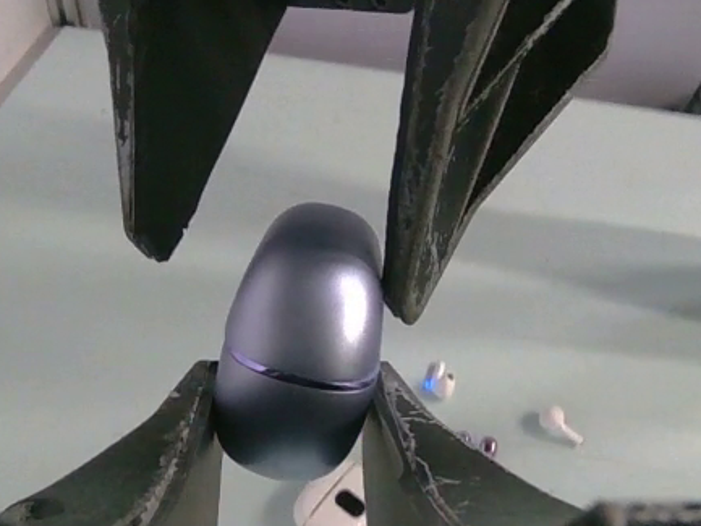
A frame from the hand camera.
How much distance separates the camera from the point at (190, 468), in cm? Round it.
Maybe 9 cm.

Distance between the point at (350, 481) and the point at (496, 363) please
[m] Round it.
Looks like 0.44 m.

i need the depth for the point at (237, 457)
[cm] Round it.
That's 9 cm.

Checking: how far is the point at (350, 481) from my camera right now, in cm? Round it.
Approximately 8 cm.

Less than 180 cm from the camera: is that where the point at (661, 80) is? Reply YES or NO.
YES

